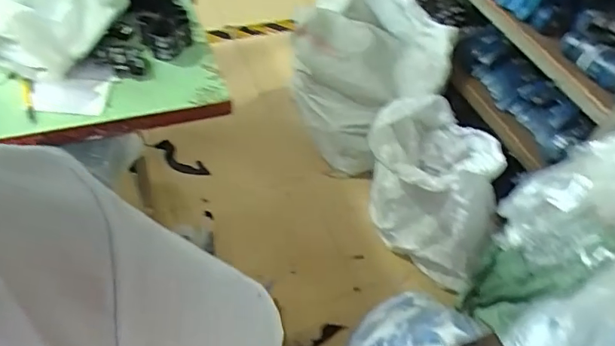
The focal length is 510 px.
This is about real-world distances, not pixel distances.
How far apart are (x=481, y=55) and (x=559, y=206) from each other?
753 mm

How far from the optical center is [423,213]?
1633 millimetres

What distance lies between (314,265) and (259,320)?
1.42 metres

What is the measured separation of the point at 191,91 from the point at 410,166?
0.75m

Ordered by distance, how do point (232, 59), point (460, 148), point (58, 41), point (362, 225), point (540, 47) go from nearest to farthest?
point (58, 41) → point (540, 47) → point (460, 148) → point (362, 225) → point (232, 59)

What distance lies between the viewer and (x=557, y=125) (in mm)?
1563

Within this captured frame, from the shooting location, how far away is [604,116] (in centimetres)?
133.7

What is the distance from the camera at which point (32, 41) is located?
3.030 ft

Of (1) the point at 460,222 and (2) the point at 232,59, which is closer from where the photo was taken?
(1) the point at 460,222

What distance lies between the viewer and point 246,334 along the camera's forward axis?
1.009ft

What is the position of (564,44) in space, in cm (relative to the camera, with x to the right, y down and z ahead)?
(70.2, -35.1, 138.9)

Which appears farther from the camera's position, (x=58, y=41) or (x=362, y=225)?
(x=362, y=225)

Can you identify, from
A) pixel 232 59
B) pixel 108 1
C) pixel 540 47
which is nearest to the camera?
pixel 108 1

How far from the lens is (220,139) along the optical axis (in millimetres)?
1963

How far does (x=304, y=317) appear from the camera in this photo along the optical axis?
5.249 ft

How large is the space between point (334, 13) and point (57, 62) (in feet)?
3.36

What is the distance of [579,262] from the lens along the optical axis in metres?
1.20

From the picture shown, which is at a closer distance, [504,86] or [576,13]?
[576,13]

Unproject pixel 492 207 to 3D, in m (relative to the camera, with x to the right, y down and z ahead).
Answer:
(0.496, 0.094, 1.362)

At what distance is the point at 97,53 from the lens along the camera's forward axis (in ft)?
3.39

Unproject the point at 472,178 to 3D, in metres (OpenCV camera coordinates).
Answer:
(0.418, 0.014, 1.290)

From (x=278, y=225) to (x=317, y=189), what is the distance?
0.21m

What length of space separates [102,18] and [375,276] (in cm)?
114.0
